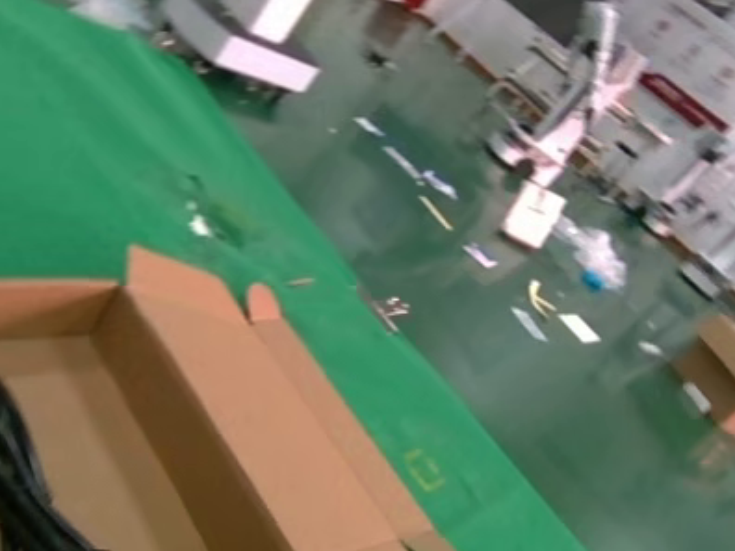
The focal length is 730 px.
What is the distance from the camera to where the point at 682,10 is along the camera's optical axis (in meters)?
5.931

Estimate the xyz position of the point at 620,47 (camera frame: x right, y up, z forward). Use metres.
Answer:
(1.720, 1.555, 4.988)

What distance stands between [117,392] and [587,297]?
13.457 ft

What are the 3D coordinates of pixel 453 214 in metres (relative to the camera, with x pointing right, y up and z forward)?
(0.477, 0.343, 4.086)

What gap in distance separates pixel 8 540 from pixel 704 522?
3148 millimetres

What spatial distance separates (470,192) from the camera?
4562mm

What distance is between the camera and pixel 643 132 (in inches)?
243.65

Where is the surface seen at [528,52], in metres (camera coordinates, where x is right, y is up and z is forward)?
(1.470, 2.049, 6.712)

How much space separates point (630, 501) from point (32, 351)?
2.670 meters

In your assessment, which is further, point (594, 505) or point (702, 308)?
point (702, 308)

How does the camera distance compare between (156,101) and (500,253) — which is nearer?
(156,101)

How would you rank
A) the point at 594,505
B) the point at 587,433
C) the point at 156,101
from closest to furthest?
the point at 156,101 < the point at 594,505 < the point at 587,433

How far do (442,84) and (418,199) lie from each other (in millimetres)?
2689

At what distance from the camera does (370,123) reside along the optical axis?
4432 mm

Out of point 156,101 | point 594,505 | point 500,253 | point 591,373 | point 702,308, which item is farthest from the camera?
point 702,308

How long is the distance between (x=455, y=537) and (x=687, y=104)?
19.968 ft

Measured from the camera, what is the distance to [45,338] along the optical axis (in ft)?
1.628

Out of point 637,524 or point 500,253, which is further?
point 500,253

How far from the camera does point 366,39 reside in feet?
19.864

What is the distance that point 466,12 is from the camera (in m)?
7.008

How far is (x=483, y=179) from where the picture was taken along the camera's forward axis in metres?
4.963

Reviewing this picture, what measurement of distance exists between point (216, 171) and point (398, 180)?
318.0 cm

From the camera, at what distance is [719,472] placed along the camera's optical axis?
3511mm
